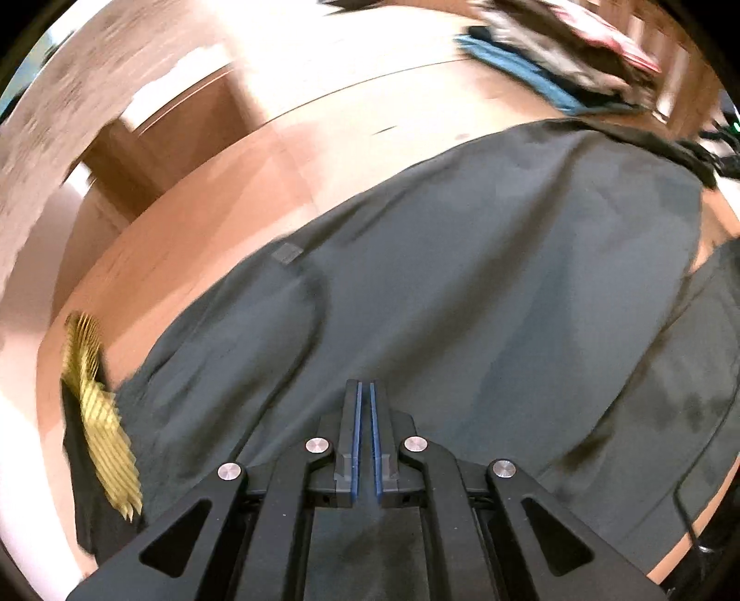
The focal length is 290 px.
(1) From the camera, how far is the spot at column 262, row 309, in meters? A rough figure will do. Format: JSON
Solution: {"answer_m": 0.17}
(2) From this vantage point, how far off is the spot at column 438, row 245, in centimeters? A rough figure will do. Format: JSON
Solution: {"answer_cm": 16}
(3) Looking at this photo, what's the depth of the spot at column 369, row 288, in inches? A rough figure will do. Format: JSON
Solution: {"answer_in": 6}
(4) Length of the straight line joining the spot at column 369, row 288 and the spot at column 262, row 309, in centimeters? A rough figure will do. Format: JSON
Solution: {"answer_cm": 7}
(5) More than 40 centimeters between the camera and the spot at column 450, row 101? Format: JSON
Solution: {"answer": false}
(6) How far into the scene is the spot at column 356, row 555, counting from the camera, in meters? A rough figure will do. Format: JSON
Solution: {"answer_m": 0.11}
